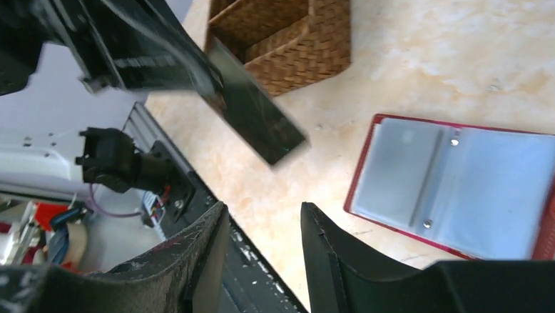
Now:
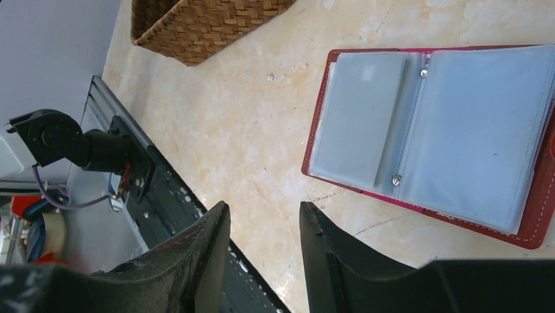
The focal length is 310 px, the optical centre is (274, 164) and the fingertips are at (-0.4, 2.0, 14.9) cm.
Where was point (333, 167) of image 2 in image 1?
[373, 208]
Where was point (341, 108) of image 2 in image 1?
[383, 162]
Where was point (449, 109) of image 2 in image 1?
[473, 173]
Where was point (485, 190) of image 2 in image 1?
[501, 238]
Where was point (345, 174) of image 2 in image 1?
[384, 215]
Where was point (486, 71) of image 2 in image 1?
[503, 148]
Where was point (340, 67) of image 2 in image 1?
[384, 129]
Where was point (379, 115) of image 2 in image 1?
[415, 170]
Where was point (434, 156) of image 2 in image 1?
[460, 208]
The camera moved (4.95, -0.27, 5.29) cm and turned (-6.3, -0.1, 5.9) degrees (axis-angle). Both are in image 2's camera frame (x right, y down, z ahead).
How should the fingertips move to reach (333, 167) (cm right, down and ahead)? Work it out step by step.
Match in image 1: (373, 208)
Lens distortion: small
With the camera's turn undone = (373, 208) rotated by (6.3, 0.1, -5.9) degrees = (375, 163)
Parallax in x = 375 - 333 = 42 px
Pixels from centre = 375 - 274 = 101 px
Depth = (focal length · move right - pixels from centre · move ahead) / parallax = (310 · 4.95 - 101 · 5.29) / 42 = (1534.5 - 534.29) / 42 = 1000.21 / 42 = 23.8 cm
Right of the camera = (x - centre x) · depth / focal length = (333 - 274) · 23.8 / 310 = 4.5 cm
Down from the camera = (y - centre y) · depth / focal length = (167 - 164) · 23.8 / 310 = 0.2 cm
From the fingertips = (right, down, depth) - fingertips = (4.5, 0.2, 23.8) - (-0.4, 2.0, 14.9) = (4.9, -1.8, 8.9) cm
Is that point where the fingertips would close? no
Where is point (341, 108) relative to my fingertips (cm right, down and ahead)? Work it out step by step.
Match in image 1: (383, 162)
Lens distortion: small
With the camera's turn undone = (383, 162) rotated by (6.3, 0.1, -5.9) degrees = (382, 116)
Parallax in x = 382 - 341 = 41 px
Pixels from centre = 382 - 274 = 108 px
Depth = (focal length · move right - pixels from centre · move ahead) / parallax = (310 · 4.95 - 108 · 5.29) / 41 = (1534.5 - 571.32) / 41 = 963.18 / 41 = 23.5 cm
Right of the camera = (x - centre x) · depth / focal length = (341 - 274) · 23.5 / 310 = 5.1 cm
Down from the camera = (y - centre y) · depth / focal length = (108 - 164) · 23.5 / 310 = -4.2 cm
From the fingertips = (right, down, depth) - fingertips = (5.1, -4.2, 23.5) - (-0.4, 2.0, 14.9) = (5.5, -6.2, 8.6) cm
Is that point where the fingertips would close? no
